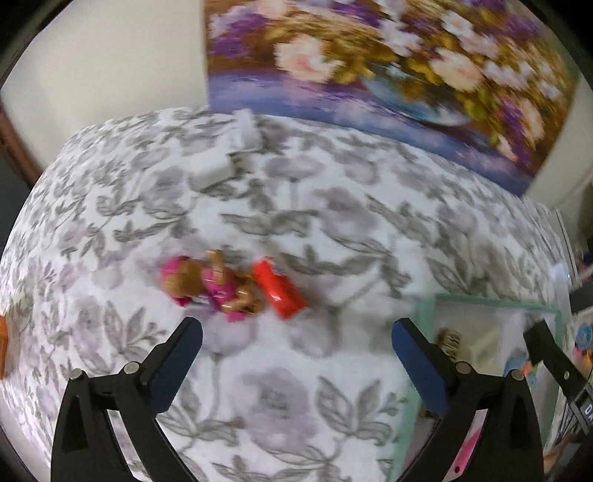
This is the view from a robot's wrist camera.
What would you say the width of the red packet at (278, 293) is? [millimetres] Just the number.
23
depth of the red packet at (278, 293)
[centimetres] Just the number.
16.5
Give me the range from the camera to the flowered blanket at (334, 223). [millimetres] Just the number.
205
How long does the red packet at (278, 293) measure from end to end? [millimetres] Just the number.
50
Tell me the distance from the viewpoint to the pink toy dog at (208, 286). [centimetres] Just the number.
16.0
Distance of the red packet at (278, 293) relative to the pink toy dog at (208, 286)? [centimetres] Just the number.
5.3
